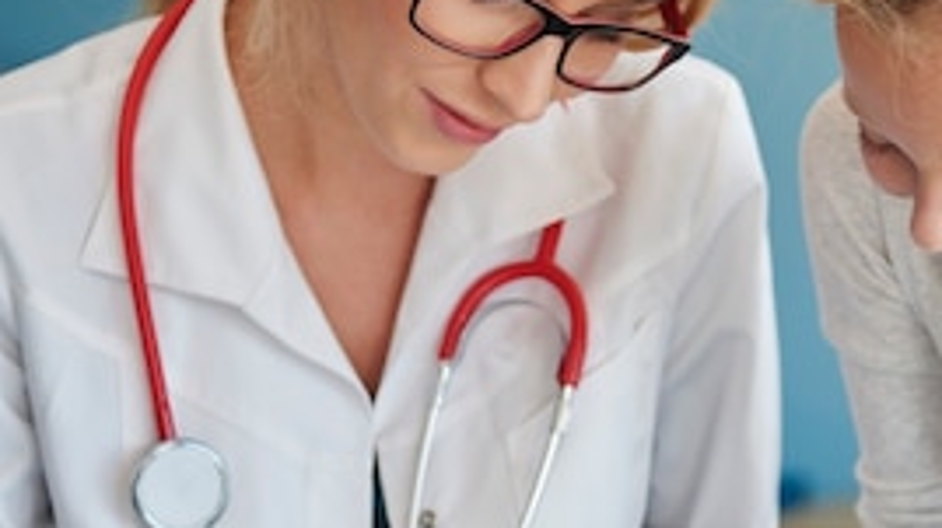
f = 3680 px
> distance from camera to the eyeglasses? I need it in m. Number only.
1.43
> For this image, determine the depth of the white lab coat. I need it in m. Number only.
1.54
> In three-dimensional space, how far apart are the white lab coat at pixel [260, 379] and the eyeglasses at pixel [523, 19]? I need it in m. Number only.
0.20
